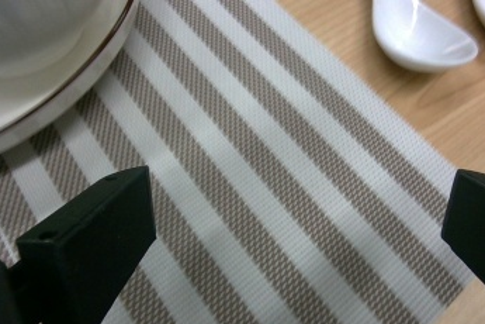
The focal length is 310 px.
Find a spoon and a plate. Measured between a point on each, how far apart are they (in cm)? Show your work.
Spoon: pixel (426, 44), depth ≈ 15.2 cm
Plate: pixel (18, 103), depth ≈ 12.9 cm
Difference across the image ≈ 18.9 cm
Depth difference = 15.2 − 12.9 = 2.3 cm
Distance = √(difference across the image² + depth difference²) = √(18.9² + 2.3²) = 19.0 cm
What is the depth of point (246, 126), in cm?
13.8
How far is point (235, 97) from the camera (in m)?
0.14
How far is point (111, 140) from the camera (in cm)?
13.2
